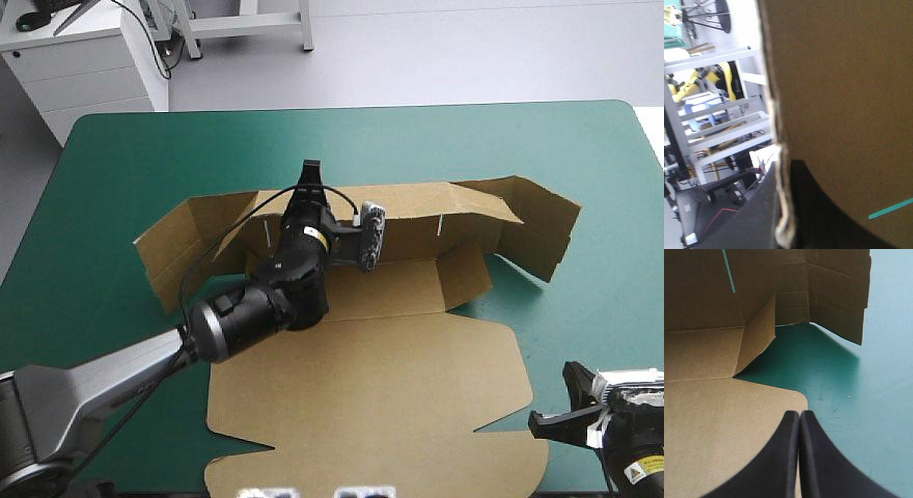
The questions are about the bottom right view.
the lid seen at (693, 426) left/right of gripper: left
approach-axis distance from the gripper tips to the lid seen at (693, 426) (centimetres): 13.6
